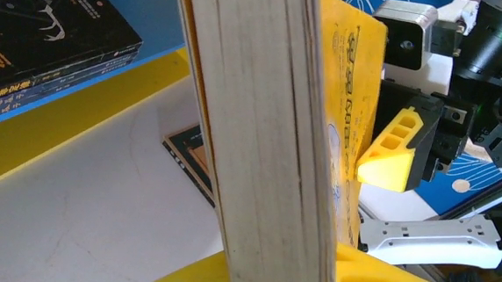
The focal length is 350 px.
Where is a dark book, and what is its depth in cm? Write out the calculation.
Pixel: (184, 144)
Edges: (179, 131), (205, 198)
Apparent size = sqrt((205 - 179)^2 + (198 - 131)^2) = 72 px
Actual size ≈ 12.7 cm
Depth = focal length * actual size / apparent size = 350 * 12.7 / 72 = 61.7 cm
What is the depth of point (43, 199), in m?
0.409
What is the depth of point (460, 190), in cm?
76.5
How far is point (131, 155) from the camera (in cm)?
52.4
